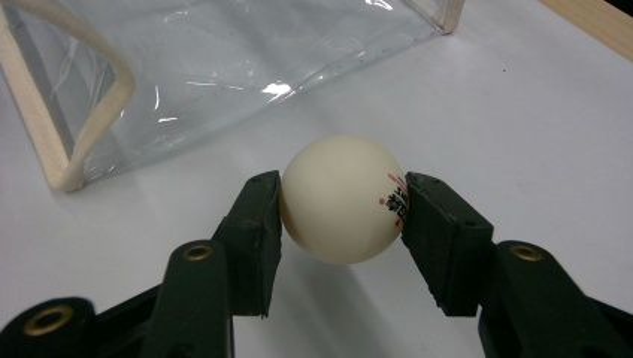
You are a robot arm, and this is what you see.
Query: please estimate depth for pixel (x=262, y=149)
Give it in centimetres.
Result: 16.4 cm
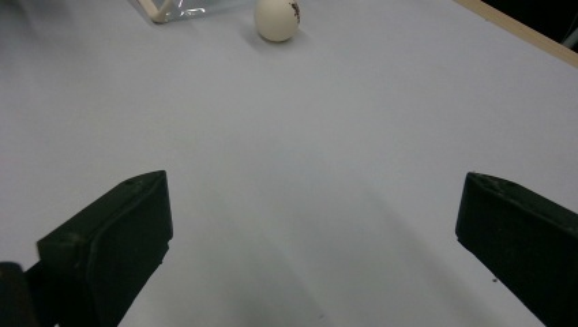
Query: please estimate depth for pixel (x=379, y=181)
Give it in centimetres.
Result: 18.9 cm
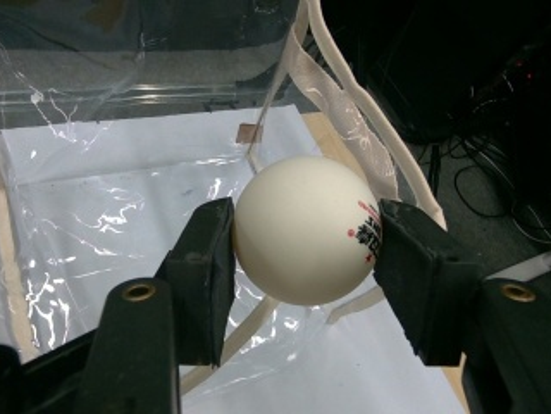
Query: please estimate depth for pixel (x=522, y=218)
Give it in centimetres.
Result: 154.4 cm
